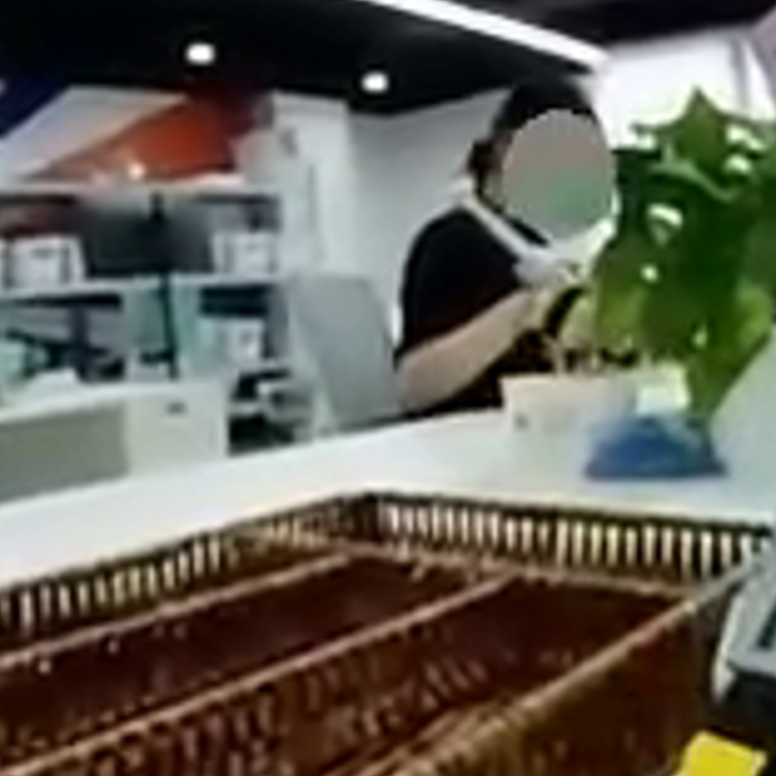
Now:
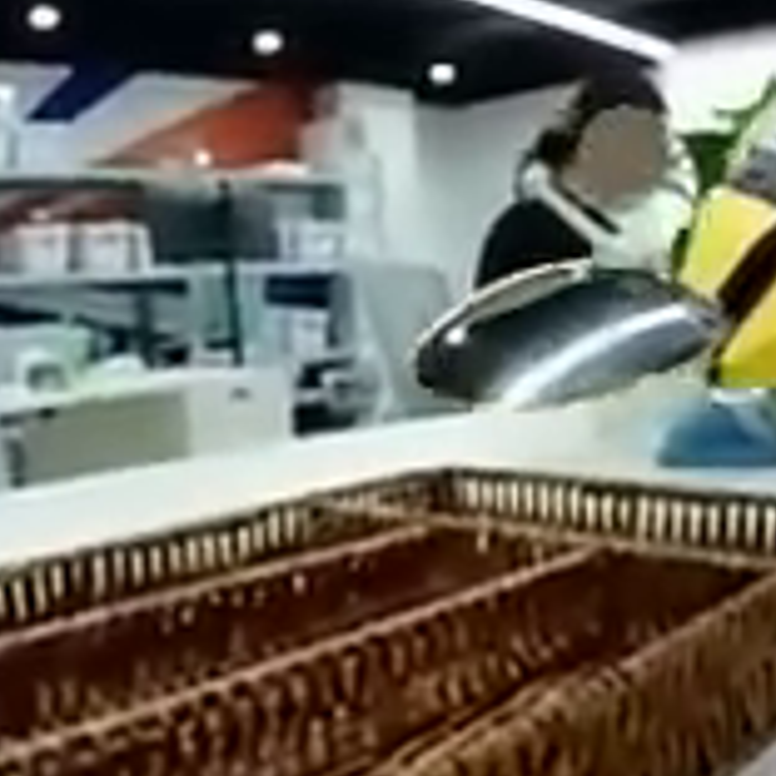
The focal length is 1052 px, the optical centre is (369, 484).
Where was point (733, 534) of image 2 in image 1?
[649, 558]
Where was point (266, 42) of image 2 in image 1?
[199, 53]
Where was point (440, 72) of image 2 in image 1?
[372, 81]
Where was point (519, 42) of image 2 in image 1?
[451, 49]
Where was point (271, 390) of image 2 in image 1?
[206, 403]
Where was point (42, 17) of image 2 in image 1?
out of view
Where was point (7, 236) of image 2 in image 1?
out of view
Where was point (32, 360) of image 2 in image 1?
out of view
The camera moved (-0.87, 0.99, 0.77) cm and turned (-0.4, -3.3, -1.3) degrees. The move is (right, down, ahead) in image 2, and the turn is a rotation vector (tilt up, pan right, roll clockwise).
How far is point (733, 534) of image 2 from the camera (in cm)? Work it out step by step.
Same point in image 1: (649, 558)
Lens distortion: too large to triangulate
Depth by eye ≈ 44.0 cm
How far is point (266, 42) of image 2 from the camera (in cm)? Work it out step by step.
Same point in image 1: (199, 53)
Lens distortion: too large to triangulate
Depth by eye ≈ 522.7 cm
